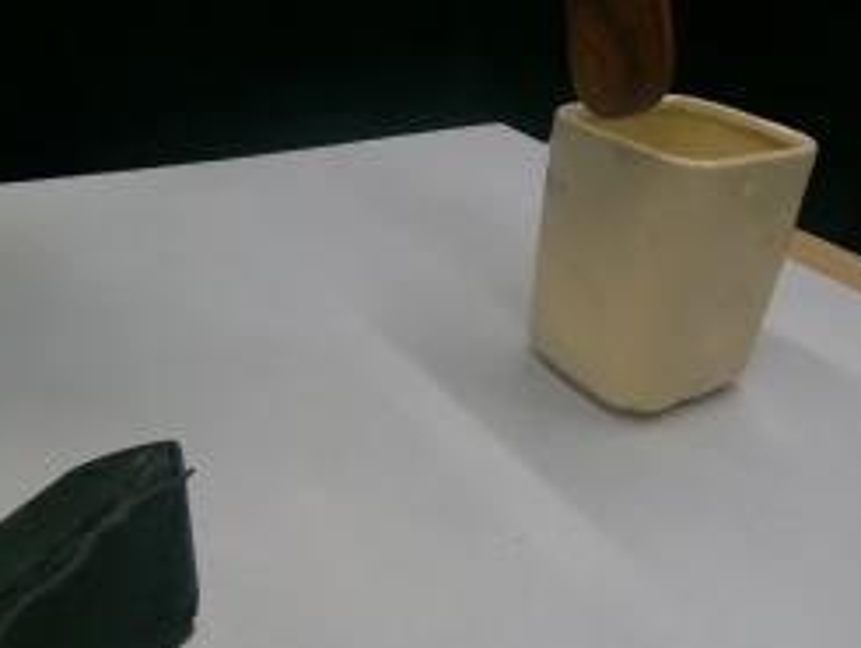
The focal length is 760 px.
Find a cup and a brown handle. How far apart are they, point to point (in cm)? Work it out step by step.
Cup: at (677, 183), depth ~ 25.9 cm
Brown handle: at (621, 36), depth ~ 25.0 cm
Offset across the image ~ 5.0 cm
Depth offset = 25.9 - 25.0 = 0.9 cm
Straight-line distance = sqrt(offset across the image**2 + depth offset**2) = sqrt(5.0**2 + 0.9**2) = 5.1 cm
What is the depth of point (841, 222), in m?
1.617
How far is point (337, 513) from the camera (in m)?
0.265
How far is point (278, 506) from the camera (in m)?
0.266
